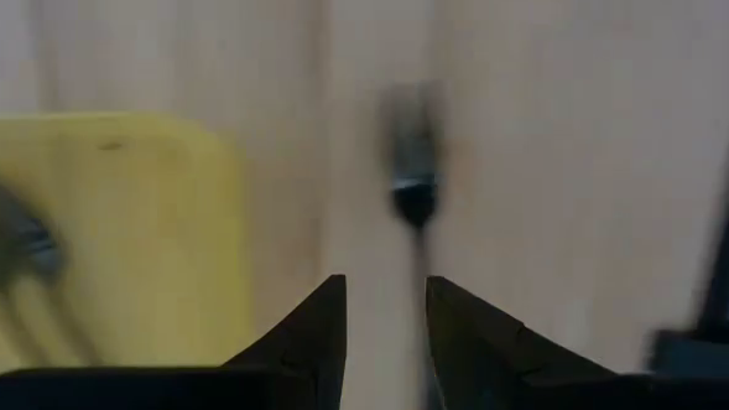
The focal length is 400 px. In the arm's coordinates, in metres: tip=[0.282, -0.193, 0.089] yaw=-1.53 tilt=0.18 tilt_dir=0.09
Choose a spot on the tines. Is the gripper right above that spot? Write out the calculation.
Tines: pixel (411, 119)
Going straight down, the gripper lands at: (380, 232)
Gap right in the picture: about 0.014 m
Gap up in the picture: about 0.056 m
Picture right, in the arm's axes = (cos(yaw), sin(yaw)) = (cos(-1.53), sin(-1.53)) = (0.041, -0.999)
Picture up, in the arm's axes = (-sin(yaw), cos(yaw)) = (0.999, 0.041)
Move = gap right * picture right + gap up * picture up = 0.014 * (0.041, -0.999) + 0.056 * (0.999, 0.041) = (0.057, -0.012) m
Goal = tip + move = (0.282, -0.193) + (0.057, -0.012) = (0.339, -0.205) m
Length of the move = sqrt(0.057^2 + (-0.012)^2) = 0.058 m
Lined up (within 0.02 m)? 0.058 >= 0.02, so no
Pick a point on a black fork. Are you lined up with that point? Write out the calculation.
Black fork: pixel (414, 186)
Going straight down, the gripper lands at: (380, 232)
Gap right in the picture: about 0.016 m
Gap up in the picture: about 0.023 m
Picture right, in the arm's axes = (cos(yaw), sin(yaw)) = (cos(-1.53), sin(-1.53)) = (0.041, -0.999)
Picture up, in the arm's axes = (-sin(yaw), cos(yaw)) = (0.999, 0.041)
Move = gap right * picture right + gap up * picture up = 0.016 * (0.041, -0.999) + 0.023 * (0.999, 0.041) = (0.024, -0.015) m
Goal = tip + move = (0.282, -0.193) + (0.024, -0.015) = (0.306, -0.208) m
Length of the move = sqrt(0.024^2 + (-0.015)^2) = 0.028 m
Lined up (within 0.02 m)? 0.028 >= 0.02, so no
